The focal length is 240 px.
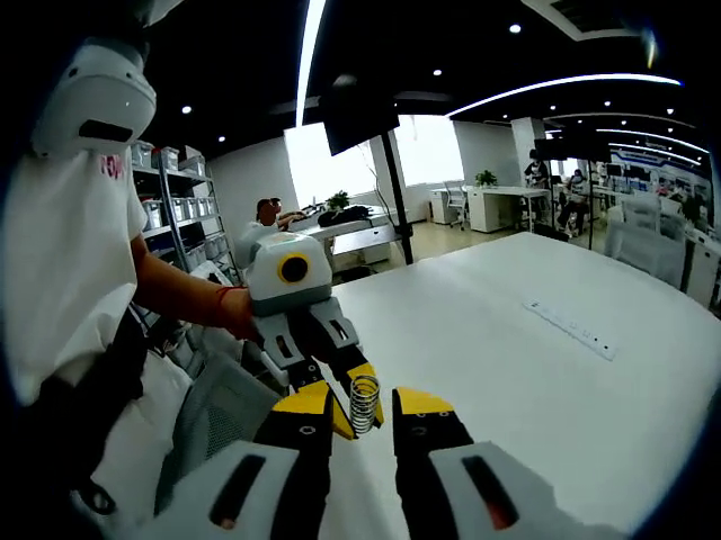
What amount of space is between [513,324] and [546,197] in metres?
4.039

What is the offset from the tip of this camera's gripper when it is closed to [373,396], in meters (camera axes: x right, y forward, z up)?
(0.002, 0.023, -0.018)

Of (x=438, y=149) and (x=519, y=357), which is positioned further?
(x=438, y=149)

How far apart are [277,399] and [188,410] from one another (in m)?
0.179

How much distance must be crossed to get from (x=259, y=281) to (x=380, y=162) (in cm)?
476.3

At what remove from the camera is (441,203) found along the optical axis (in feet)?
14.618

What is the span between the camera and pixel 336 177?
13.955ft

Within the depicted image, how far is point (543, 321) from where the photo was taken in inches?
16.76

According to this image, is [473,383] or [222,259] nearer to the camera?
[473,383]

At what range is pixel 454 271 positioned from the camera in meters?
0.769

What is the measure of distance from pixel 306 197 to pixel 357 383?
179.21 inches

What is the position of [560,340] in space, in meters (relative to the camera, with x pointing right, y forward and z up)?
(0.405, 0.355, -0.126)

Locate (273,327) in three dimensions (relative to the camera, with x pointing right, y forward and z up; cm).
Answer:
(-7.9, 19.2, -4.2)

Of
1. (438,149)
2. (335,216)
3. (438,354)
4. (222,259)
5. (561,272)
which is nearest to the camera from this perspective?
(438,354)

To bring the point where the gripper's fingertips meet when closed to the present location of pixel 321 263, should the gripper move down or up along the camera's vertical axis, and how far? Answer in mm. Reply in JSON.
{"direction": "up", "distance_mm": 76}

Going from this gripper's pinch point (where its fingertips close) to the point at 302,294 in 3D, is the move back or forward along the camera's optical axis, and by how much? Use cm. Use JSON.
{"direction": "forward", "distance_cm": 8.3}

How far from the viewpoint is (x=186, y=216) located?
1849 millimetres

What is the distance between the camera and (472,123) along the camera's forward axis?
14.543 feet

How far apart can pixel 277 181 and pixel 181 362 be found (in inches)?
145.98

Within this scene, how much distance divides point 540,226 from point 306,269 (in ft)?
13.901

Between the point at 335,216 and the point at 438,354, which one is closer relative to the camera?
the point at 438,354

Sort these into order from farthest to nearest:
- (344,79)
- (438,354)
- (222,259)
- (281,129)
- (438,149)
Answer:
(438,149)
(281,129)
(222,259)
(344,79)
(438,354)

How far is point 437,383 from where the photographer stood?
0.369 m

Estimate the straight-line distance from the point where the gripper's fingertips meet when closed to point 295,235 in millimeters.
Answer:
146

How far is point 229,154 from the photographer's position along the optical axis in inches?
143.10

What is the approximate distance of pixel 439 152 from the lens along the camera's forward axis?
179.65 inches

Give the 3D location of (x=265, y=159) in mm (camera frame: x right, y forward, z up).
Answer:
(-1902, 3864, 2314)
